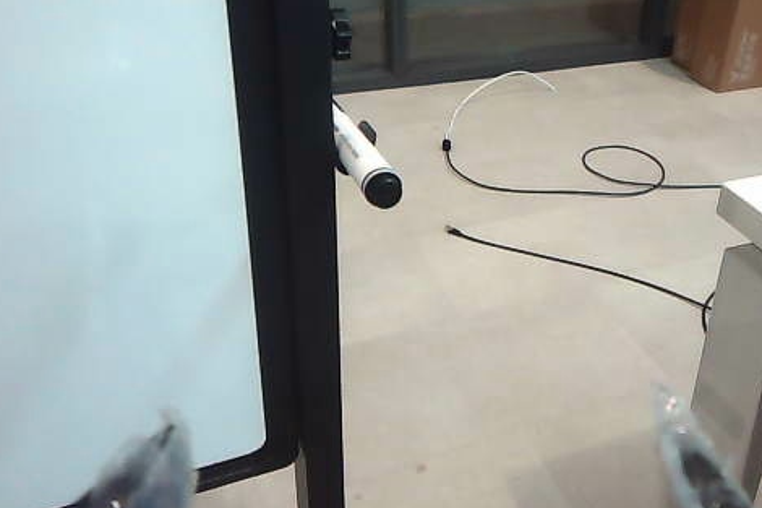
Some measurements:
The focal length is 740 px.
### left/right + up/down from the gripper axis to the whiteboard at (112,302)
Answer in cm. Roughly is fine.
left 16 and down 14

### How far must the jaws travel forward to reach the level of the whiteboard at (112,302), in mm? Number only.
168

